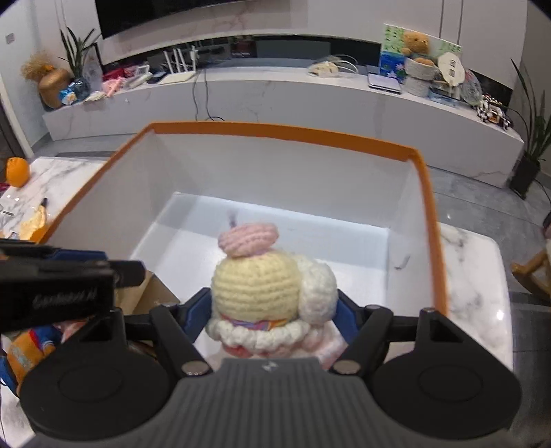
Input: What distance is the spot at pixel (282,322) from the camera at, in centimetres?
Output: Around 11.5 centimetres.
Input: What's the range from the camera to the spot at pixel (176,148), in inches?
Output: Around 11.1 inches.
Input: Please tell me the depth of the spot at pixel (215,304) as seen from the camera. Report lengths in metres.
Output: Around 0.121 metres.
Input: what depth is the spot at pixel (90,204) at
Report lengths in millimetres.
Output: Around 204 millimetres.
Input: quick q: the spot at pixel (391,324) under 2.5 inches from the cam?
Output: No.
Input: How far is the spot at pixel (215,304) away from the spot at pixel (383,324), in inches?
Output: Around 3.1 inches.
